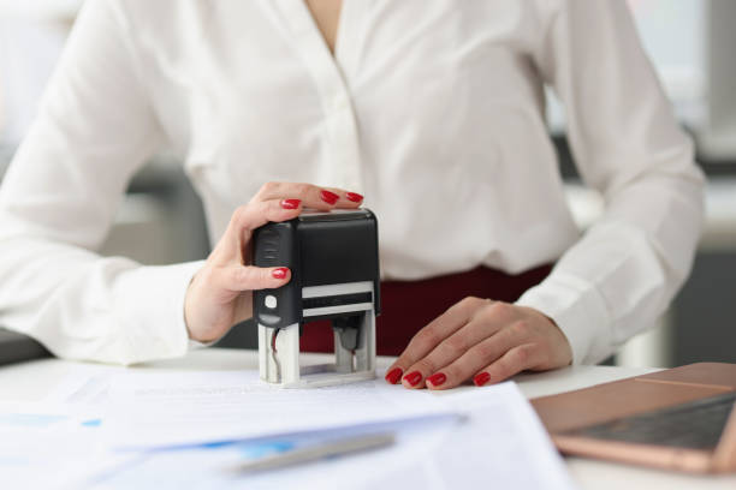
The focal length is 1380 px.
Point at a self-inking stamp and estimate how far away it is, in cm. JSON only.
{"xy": [319, 296], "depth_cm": 88.6}
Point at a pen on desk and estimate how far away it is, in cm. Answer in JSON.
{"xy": [318, 452], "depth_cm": 73.7}
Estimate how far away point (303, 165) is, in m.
1.18
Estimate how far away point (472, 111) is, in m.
1.15
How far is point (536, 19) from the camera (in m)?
1.16
